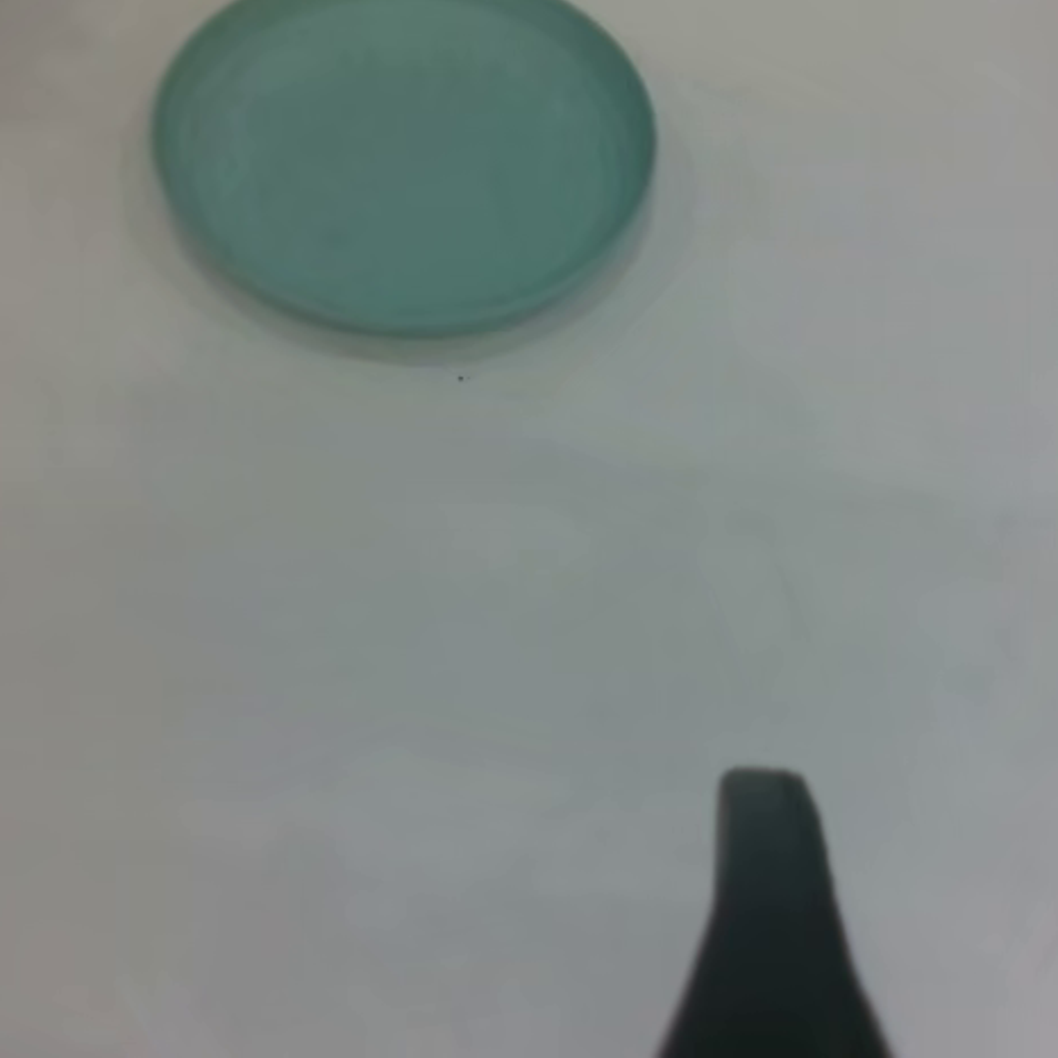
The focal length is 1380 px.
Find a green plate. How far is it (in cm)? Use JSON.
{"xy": [407, 150], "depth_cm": 57.2}
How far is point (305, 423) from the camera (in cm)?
51.0
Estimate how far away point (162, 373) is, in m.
0.516
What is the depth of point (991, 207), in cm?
59.3
